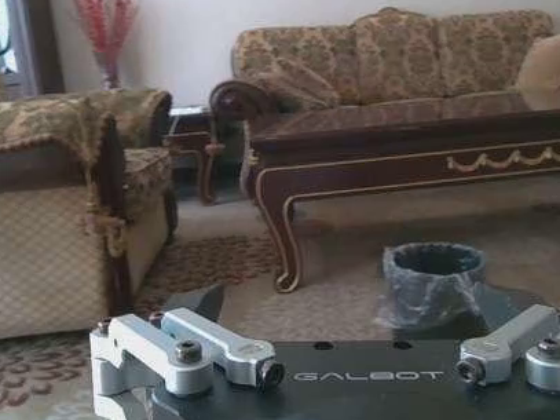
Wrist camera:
> Which one is farther, camera-wise: point [424, 294] or point [147, 299]?
Point [147, 299] is further.
> Which one is farther, camera-wise: point [337, 245] or point [519, 81]?
Point [519, 81] is further.
> Which one is farther, camera-wise: point [259, 79] or point [41, 324]?
Point [259, 79] is further.
> What's the distance from my viewpoint to point [306, 76]? No need to be exact.
Approximately 9 feet.
